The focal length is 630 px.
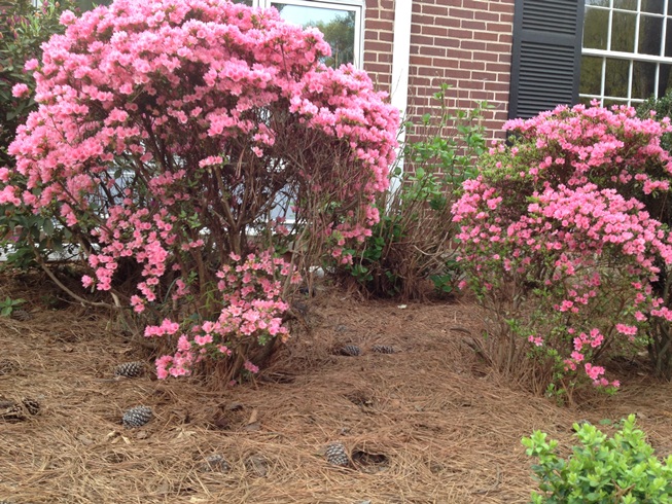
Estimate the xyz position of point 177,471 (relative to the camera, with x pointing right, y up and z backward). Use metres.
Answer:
(-0.51, -0.71, -2.03)

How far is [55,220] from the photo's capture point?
3.63 m

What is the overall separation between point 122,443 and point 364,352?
1472 mm

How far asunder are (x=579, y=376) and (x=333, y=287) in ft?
7.10

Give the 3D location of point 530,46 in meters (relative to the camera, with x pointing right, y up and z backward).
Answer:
(1.88, 1.99, -6.08)

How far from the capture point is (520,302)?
288 centimetres

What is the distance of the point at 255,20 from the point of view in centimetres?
257

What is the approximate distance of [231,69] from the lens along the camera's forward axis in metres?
2.32

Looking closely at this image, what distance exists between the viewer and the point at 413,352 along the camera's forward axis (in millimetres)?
3352

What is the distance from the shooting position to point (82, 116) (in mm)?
2469

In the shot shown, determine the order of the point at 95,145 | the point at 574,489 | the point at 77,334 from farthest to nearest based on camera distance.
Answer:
the point at 77,334
the point at 95,145
the point at 574,489

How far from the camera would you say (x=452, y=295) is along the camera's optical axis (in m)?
4.82

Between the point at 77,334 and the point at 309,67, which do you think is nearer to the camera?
the point at 309,67

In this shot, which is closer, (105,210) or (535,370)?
(535,370)

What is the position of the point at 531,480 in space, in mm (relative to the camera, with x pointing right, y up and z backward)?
(631, -739, -2027)

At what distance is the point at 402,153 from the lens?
4.96 metres

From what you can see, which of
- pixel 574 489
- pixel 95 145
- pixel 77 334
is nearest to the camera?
pixel 574 489

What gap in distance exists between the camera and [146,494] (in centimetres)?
190

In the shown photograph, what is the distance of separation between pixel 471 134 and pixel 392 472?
328 cm

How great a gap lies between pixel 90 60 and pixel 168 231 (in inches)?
28.9

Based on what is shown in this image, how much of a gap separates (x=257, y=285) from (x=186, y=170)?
585 millimetres

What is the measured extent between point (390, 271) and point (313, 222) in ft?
7.24

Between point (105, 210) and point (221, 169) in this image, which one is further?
point (105, 210)
